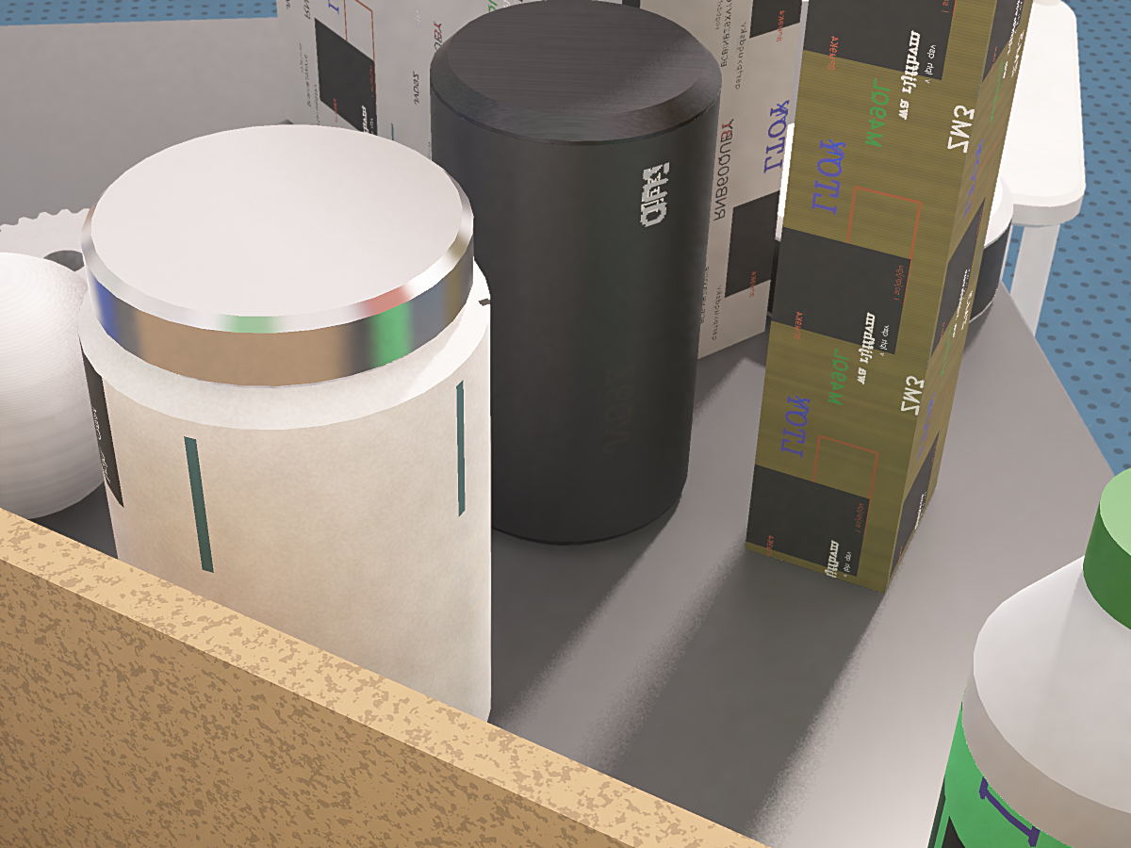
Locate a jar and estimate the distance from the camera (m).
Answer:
(302, 393), 0.303 m

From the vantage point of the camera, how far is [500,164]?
1.250 feet

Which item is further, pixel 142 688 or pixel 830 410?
pixel 830 410

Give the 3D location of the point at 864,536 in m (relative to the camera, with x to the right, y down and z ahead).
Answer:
(0.073, 0.027, 0.429)

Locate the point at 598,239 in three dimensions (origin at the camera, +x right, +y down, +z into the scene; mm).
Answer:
(7, -41, 388)

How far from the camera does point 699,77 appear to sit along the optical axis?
1.276 ft

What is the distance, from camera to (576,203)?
0.38 meters

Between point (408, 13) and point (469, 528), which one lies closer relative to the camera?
point (469, 528)

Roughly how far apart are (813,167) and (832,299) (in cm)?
3.2

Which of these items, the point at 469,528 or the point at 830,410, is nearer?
the point at 469,528

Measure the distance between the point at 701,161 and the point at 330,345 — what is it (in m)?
0.13

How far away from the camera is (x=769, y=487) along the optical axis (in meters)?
0.43

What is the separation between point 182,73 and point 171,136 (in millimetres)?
47

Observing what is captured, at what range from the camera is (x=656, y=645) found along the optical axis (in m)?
0.42

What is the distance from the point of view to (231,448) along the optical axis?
1.000 ft

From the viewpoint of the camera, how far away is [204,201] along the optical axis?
32.2 centimetres

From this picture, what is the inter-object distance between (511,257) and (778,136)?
12.0 cm

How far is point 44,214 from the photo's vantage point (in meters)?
0.52
